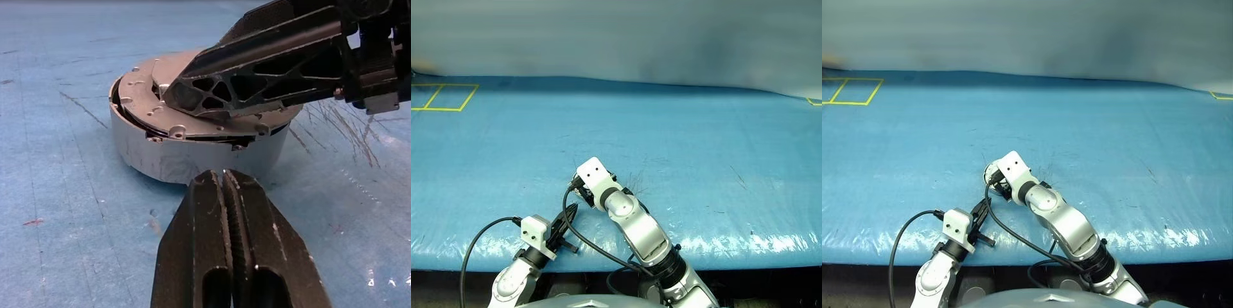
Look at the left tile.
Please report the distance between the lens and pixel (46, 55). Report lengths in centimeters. approx. 27.4 centimeters
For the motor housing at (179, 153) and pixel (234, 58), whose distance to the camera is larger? the motor housing at (179, 153)
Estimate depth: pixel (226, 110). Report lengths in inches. approx. 4.6 inches
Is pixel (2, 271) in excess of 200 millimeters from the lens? no
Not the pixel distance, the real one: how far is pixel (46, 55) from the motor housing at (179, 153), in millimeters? approx. 222 millimeters
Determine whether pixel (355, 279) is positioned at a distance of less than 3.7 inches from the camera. no
